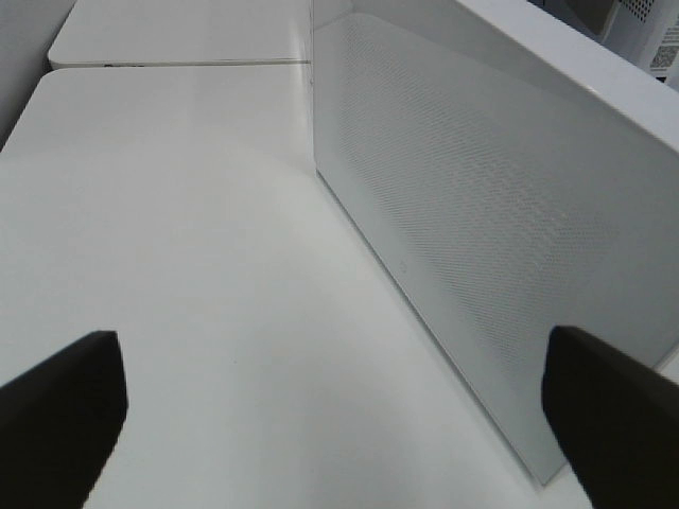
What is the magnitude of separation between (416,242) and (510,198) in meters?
0.118

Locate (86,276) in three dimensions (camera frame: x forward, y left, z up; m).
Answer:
(0.441, 0.210, -0.037)

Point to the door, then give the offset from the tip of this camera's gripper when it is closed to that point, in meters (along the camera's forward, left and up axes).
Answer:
(477, 211), offset (0.170, -0.078, 0.043)

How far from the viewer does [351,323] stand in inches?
16.13

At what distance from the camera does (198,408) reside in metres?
0.364

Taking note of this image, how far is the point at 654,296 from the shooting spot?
0.666ft

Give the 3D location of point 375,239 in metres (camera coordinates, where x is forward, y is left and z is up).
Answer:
(0.446, -0.032, -0.007)

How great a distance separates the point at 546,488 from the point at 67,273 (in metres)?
0.395

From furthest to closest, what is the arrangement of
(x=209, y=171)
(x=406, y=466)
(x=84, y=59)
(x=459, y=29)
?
(x=84, y=59) → (x=209, y=171) → (x=406, y=466) → (x=459, y=29)

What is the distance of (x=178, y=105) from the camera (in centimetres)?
60.5

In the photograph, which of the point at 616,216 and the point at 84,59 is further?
the point at 84,59

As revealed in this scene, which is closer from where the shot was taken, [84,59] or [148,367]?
[148,367]

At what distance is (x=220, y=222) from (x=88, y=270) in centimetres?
11.6

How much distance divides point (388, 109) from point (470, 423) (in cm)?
21.8

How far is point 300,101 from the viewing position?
2.004ft

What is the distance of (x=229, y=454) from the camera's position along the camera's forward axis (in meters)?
0.344

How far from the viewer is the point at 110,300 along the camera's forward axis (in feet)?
1.390

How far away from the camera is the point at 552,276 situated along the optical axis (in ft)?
0.827
